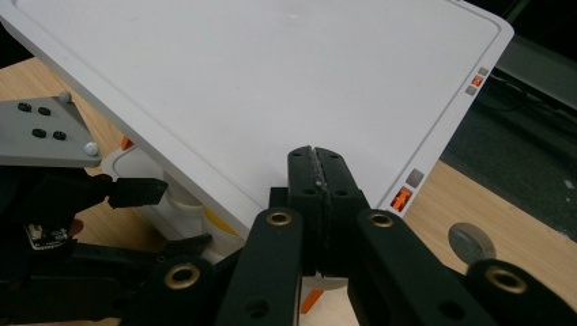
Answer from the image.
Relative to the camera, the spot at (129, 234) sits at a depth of 26.3 centimetres.
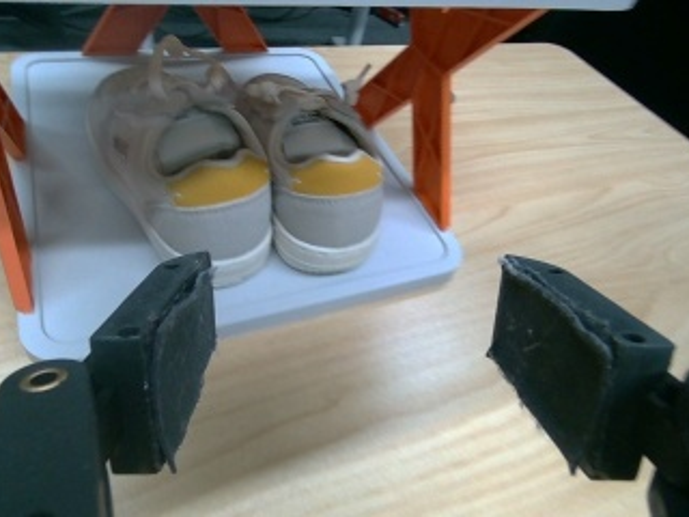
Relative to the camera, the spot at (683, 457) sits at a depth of 6.2 centimetres.
